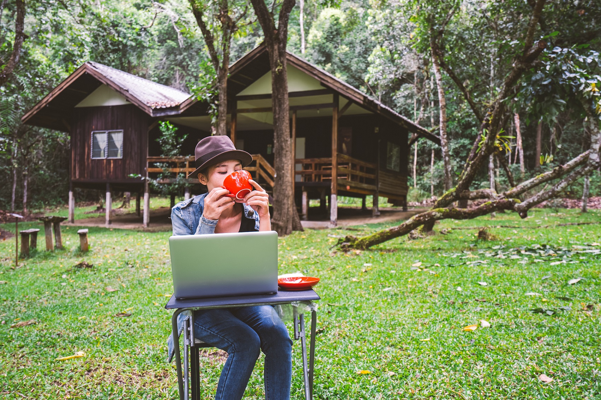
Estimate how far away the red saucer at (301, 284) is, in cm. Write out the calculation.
Edges: (277, 283), (318, 281)
Real span ≈ 20.6 cm
Span in pixels = √((318 - 277)² + (283 - 281)²) = 41 px
Focal length ≈ 430 px
Depth = focal length × real span / span in pixels = 430 × 20.6 / 41 = 216.0 cm
